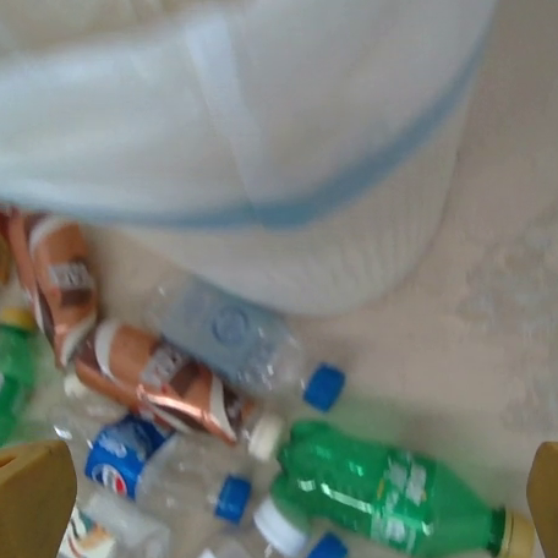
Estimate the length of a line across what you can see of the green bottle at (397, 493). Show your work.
Real span ≈ 5.5 cm
Endpoints: (379, 540), (414, 453)
Span in pixels = sqrt((414 - 379)^2 + (540 - 453)^2) = 94 px
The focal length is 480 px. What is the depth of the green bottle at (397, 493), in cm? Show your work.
Distance from the camera = focal length * real span / span in pixels = 480 * 5.5 / 94 = 28.1 cm
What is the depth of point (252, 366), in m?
0.339
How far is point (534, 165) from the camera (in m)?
0.382
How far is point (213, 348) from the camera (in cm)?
34.7
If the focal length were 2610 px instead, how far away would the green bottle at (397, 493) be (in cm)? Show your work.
Distance from the camera = focal length * real span / span in pixels = 2610 * 5.5 / 94 = 152.7 cm
